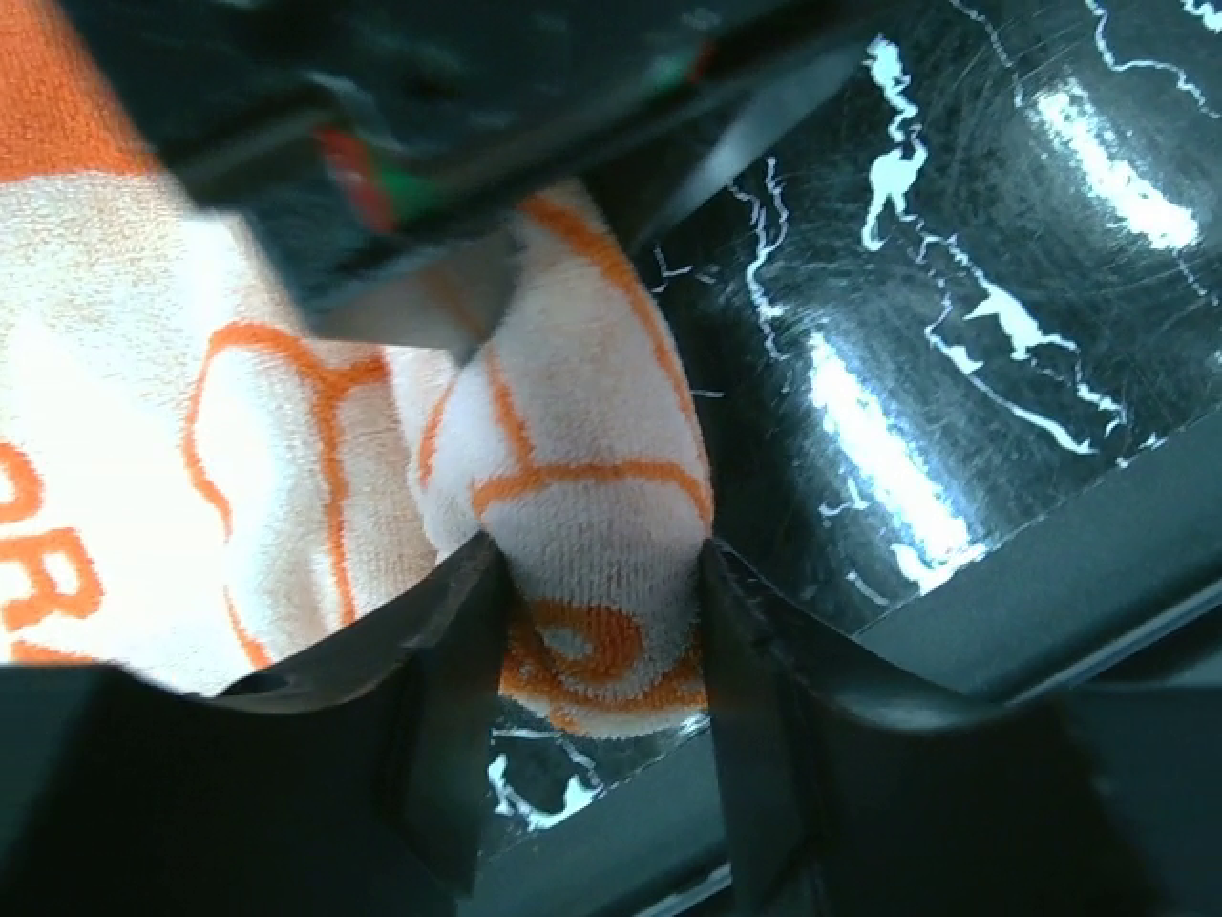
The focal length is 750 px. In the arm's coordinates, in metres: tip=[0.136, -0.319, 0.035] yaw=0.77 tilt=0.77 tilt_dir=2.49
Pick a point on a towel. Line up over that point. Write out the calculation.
Towel: at (226, 482)
Going straight down, the gripper lands at: (604, 562)
Gap right in the picture ~ -0.086 m
Gap up in the picture ~ 0.013 m
Picture right, in the arm's axes = (cos(yaw), sin(yaw)) = (cos(0.77), sin(0.77)) = (0.718, 0.696)
Picture up, in the arm's axes = (-sin(yaw), cos(yaw)) = (-0.696, 0.718)
Move = gap right * picture right + gap up * picture up = -0.086 * (0.718, 0.696) + 0.013 * (-0.696, 0.718) = (-0.071, -0.051) m
Target = tip + move = (0.136, -0.319) + (-0.071, -0.051) = (0.065, -0.370) m
Distance to move = sqrt((-0.071)**2 + (-0.051)**2) = 0.087 m
Lined up before the move (within 0.02 m)? 0.087 >= 0.02, so no
